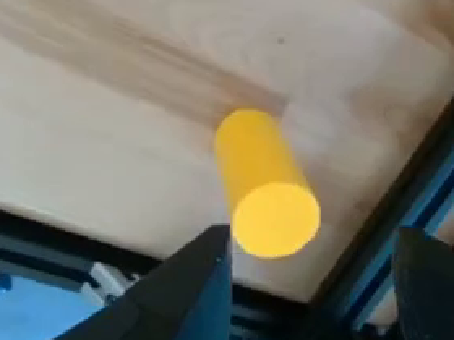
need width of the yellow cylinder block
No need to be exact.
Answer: 26mm
